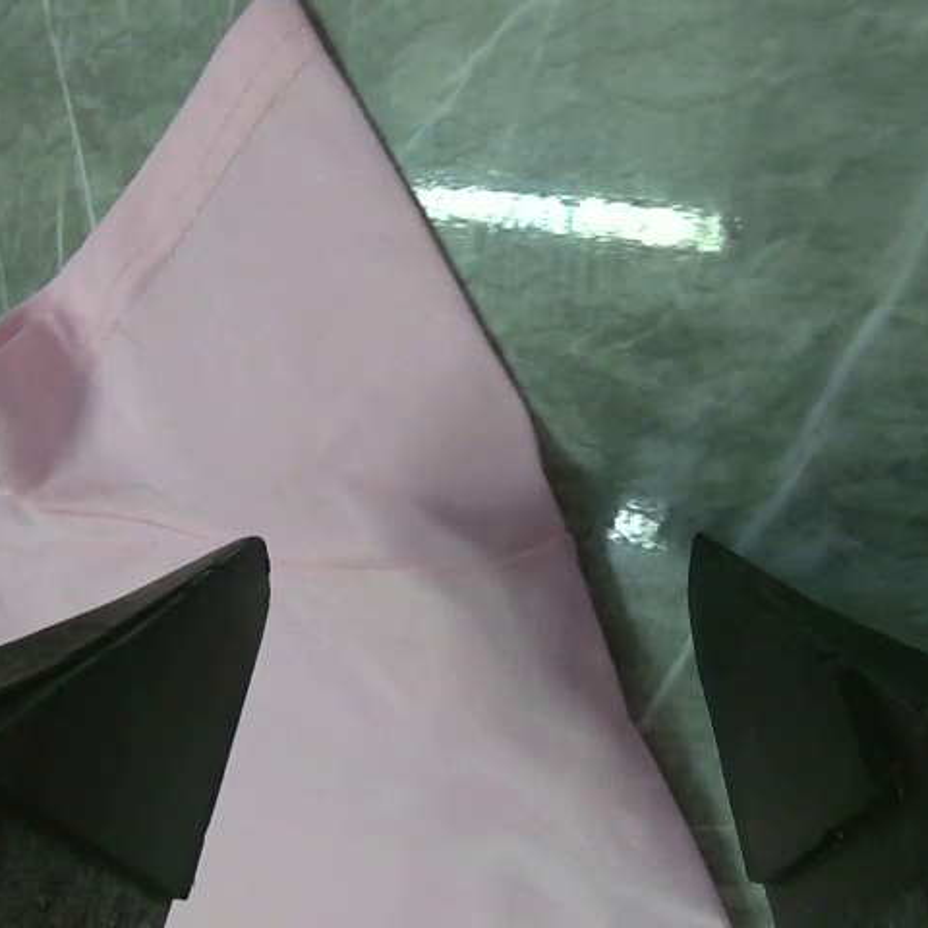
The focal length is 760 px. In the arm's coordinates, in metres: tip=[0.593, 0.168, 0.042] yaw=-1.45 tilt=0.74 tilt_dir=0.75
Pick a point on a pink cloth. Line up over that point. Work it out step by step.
Pink cloth: pixel (258, 356)
Spot straight below the gripper: (525, 519)
Gap right in the picture ~ -0.074 m
Gap up in the picture ~ 0.030 m
Picture right, in the arm's axes = (cos(yaw), sin(yaw)) = (cos(-1.45), sin(-1.45)) = (0.121, -0.993)
Picture up, in the arm's axes = (-sin(yaw), cos(yaw)) = (0.993, 0.121)
Move = gap right * picture right + gap up * picture up = -0.074 * (0.121, -0.993) + 0.030 * (0.993, 0.121) = (0.021, 0.077) m
Goal = tip + move = (0.593, 0.168) + (0.021, 0.077) = (0.614, 0.245) m
Distance to move = sqrt(0.021**2 + 0.077**2) = 0.080 m
Lined up before moving (within 0.02 m)? 0.080 >= 0.02, so no
